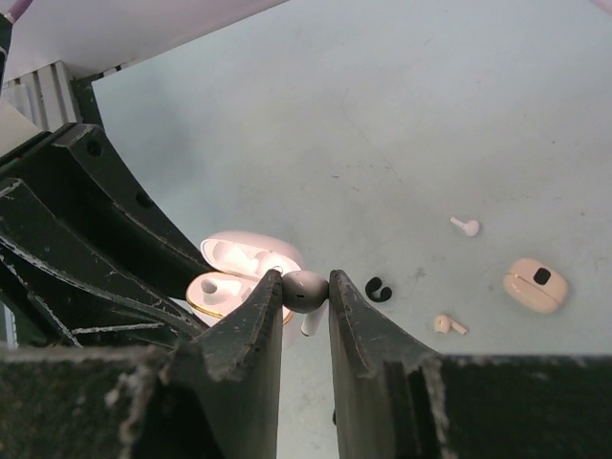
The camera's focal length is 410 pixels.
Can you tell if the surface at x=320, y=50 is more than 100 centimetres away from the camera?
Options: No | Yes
No
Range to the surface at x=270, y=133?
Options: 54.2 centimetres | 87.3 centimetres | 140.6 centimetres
54.2 centimetres
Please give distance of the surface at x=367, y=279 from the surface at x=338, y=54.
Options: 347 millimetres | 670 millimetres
347 millimetres
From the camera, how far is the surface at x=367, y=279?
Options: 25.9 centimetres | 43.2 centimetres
43.2 centimetres
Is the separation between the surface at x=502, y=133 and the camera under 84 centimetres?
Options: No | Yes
Yes
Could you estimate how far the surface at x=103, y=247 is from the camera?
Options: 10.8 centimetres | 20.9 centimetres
20.9 centimetres
